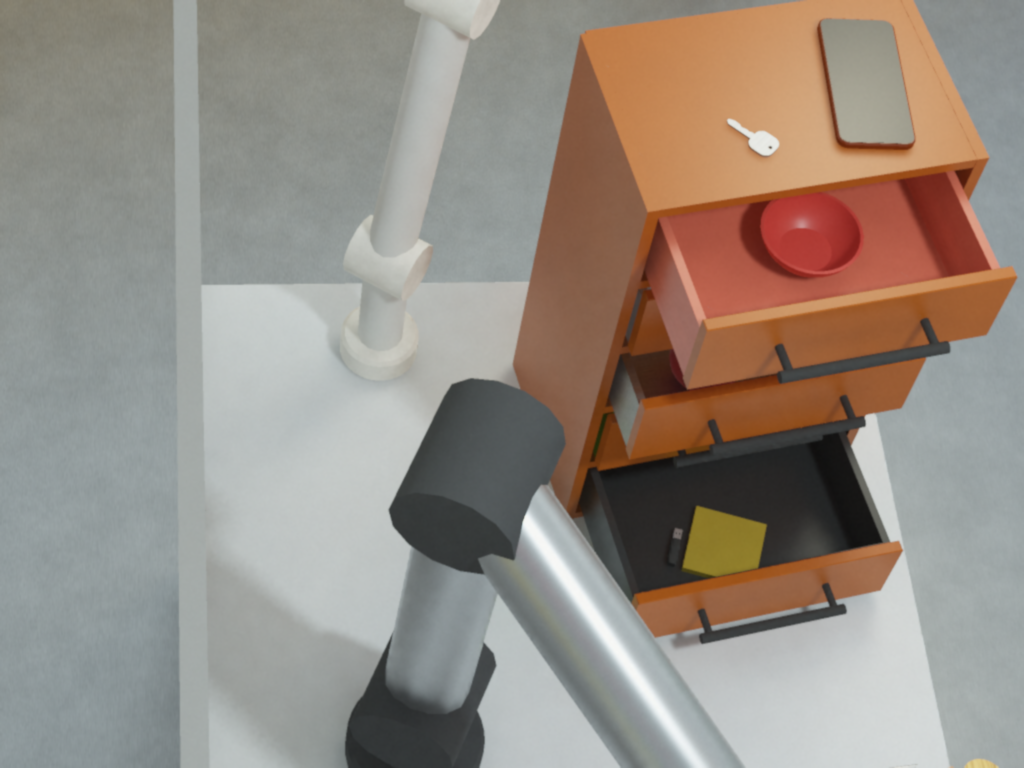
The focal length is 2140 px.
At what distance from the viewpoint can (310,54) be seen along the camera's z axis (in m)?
3.424

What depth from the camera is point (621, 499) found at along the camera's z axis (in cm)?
224.8

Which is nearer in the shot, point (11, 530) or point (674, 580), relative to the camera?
point (674, 580)

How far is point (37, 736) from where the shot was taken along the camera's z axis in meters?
2.760

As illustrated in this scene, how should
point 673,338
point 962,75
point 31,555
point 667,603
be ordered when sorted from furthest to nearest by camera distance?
point 962,75 > point 31,555 > point 667,603 > point 673,338

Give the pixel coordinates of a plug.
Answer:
(674, 548)

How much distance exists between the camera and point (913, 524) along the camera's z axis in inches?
121.22

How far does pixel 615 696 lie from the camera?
5.258 ft

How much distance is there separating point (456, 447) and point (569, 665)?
185 millimetres

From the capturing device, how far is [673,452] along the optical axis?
7.066 feet

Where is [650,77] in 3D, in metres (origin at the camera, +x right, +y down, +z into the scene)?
(0.121, -0.268, 1.874)

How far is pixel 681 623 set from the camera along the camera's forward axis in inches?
84.80

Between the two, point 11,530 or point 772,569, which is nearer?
point 772,569

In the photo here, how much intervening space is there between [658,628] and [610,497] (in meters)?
0.166

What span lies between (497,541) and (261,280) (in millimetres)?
1657

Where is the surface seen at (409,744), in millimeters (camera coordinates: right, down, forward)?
(-93, 326, 1939)

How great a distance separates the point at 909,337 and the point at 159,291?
155.5cm

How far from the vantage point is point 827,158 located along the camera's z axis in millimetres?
1847

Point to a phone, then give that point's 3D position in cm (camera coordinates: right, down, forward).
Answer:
(865, 84), at (31.1, -26.4, 188.7)
